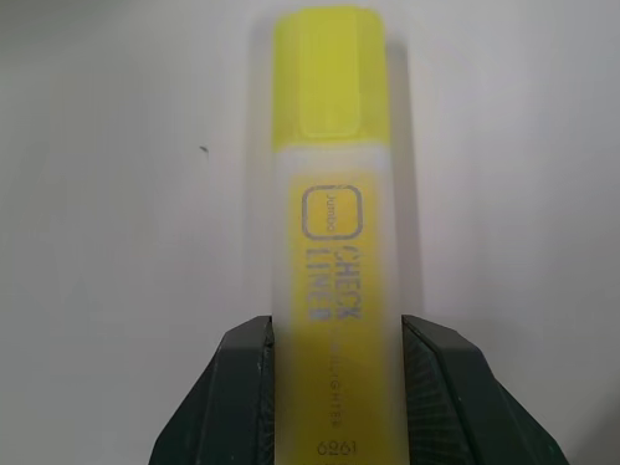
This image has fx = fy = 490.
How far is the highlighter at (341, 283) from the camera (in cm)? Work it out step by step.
Real span ≈ 2.3 cm
Edges: (272, 286), (397, 282)
Span in pixels = √((397 - 272)² + (286 - 282)²) = 125 px
Distance = focal length × real span / span in pixels = 490 × 2.3 / 125 = 9.0 cm
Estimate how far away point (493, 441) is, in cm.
6.1
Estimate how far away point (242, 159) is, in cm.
11.7
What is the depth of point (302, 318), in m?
0.089
